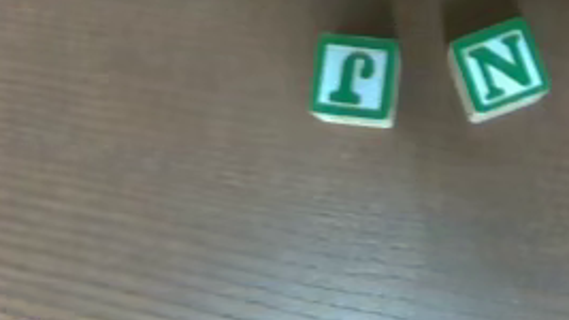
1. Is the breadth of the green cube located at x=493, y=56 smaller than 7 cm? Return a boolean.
true
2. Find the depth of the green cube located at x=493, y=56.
25.2 cm
